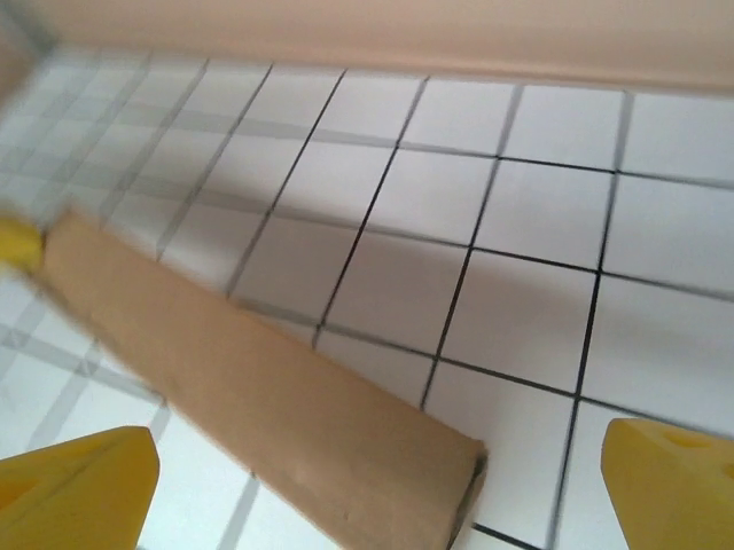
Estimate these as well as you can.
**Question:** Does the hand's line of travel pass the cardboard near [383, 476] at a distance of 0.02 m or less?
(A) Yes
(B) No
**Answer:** B

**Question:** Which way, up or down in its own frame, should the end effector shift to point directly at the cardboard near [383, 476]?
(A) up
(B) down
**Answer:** B

